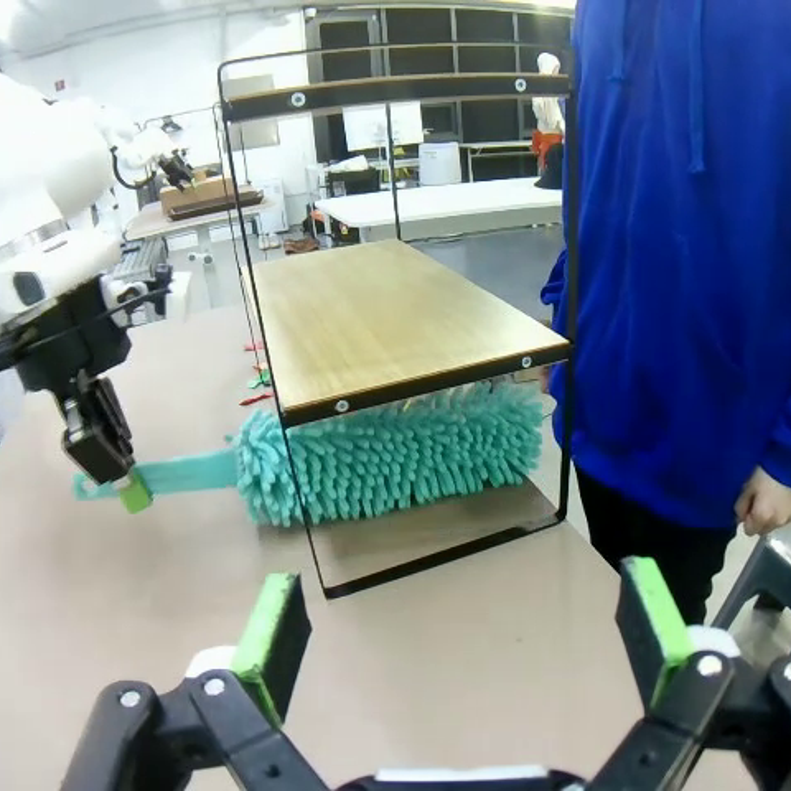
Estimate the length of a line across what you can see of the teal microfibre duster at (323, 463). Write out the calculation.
True size ≈ 34.9 cm
Endpoints: (147, 486), (539, 435)
Size in the image = sqrt((539 - 147)^2 + (486 - 435)^2) = 395 px
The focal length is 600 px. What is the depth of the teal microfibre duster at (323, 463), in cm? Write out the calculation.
Depth = focal length * true size / size in the image = 600 * 34.9 / 395 = 53.0 cm
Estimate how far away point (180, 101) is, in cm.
533.0
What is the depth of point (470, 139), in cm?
706.0
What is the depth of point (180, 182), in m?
2.246
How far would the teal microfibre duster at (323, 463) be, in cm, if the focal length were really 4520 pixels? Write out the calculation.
Depth = focal length * true size / size in the image = 4520 * 34.9 / 395 = 399.4 cm
